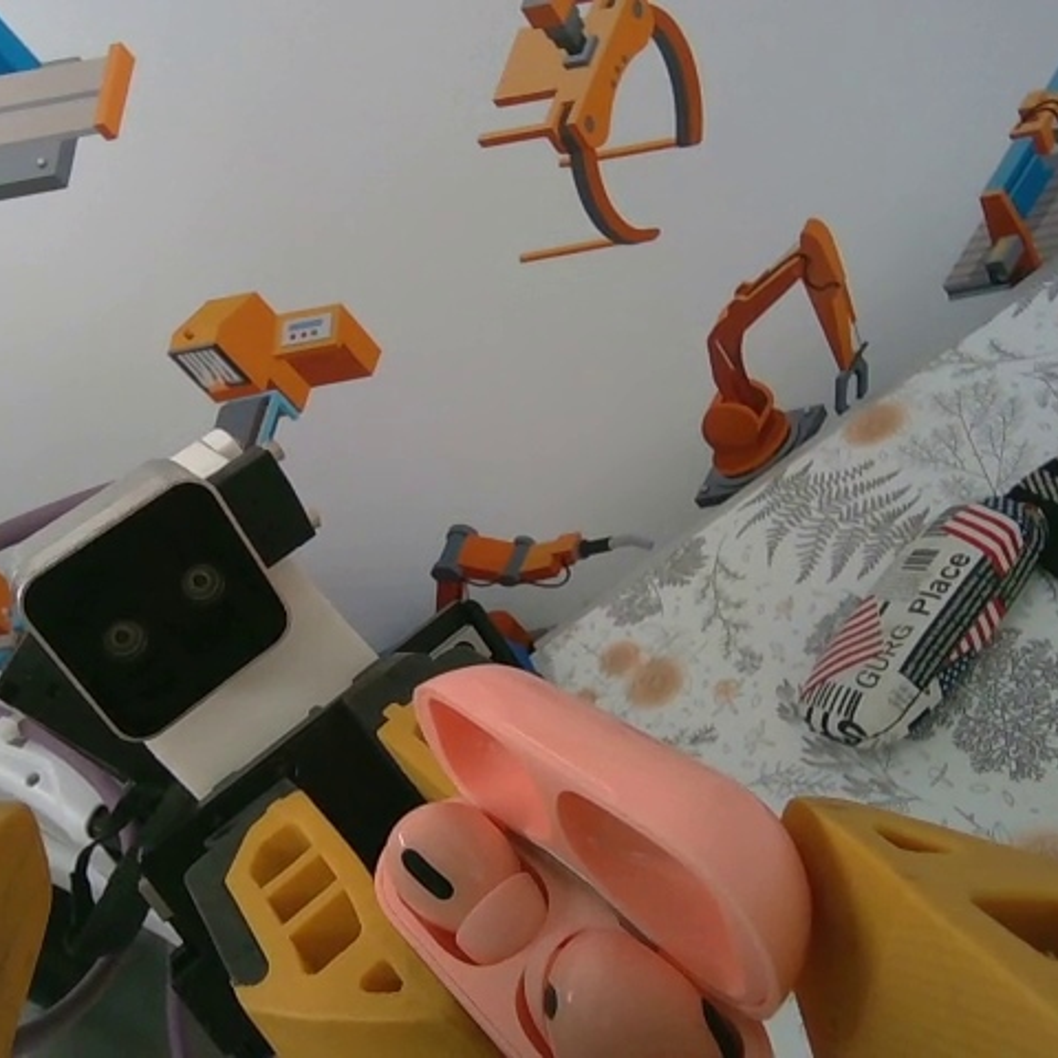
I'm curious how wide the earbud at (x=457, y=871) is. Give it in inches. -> around 0.6 inches
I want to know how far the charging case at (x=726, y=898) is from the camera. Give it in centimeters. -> around 7.9 centimeters
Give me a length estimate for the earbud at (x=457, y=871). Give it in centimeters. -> around 2.1 centimeters
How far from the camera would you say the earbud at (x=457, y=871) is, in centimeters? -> around 10.8 centimeters
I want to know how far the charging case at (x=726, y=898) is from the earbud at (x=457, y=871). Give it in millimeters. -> around 37 millimeters
